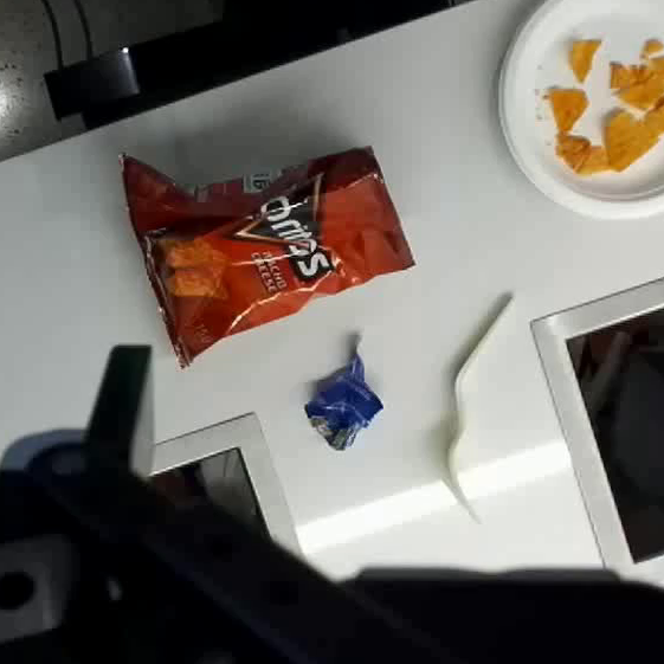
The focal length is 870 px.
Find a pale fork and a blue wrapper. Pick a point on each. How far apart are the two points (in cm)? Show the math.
Pale fork: at (465, 394), depth ≈ 55.4 cm
Blue wrapper: at (343, 405), depth ≈ 54.7 cm
Difference in the image plane ≈ 7.9 cm
Depth difference = 55.4 - 54.7 = 0.7 cm
Distance = sqrt(difference in the image plane^2 + depth difference^2) = sqrt(7.9^2 + 0.7^2) = 7.9 cm
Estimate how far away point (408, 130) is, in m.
0.54
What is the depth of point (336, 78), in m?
0.54
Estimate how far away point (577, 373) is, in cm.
55.3
